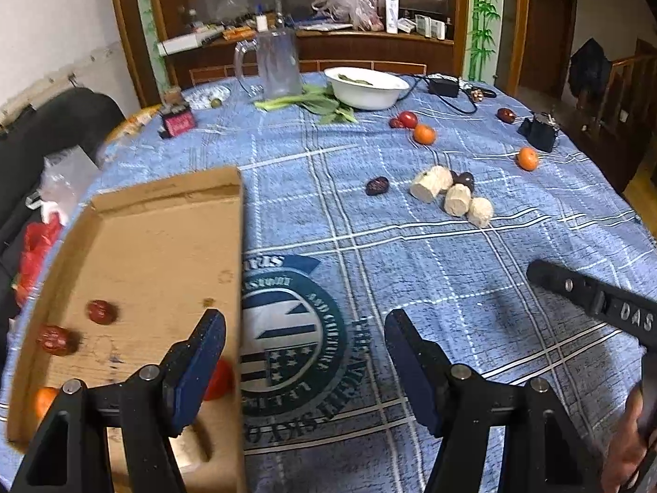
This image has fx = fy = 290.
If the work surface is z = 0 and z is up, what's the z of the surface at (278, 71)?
Its height is 67 mm.
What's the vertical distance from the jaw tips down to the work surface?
The tips are 72 mm up.
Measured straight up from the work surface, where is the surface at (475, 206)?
It's 18 mm up.
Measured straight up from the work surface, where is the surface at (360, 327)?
Its height is 0 mm.
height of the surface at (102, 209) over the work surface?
It's 19 mm up.
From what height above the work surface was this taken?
The camera is at 190 mm.
